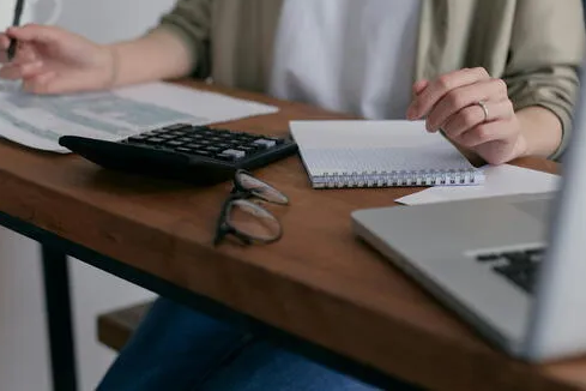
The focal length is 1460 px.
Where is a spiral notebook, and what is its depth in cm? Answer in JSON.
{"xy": [379, 154], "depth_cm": 130.2}
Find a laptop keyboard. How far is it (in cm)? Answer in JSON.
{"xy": [515, 265], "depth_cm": 100.4}
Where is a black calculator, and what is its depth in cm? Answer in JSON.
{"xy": [183, 152], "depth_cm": 123.6}
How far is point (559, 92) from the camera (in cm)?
145.5
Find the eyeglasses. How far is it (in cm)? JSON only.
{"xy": [249, 211], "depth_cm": 115.0}
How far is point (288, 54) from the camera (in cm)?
166.4
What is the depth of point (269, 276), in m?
1.051
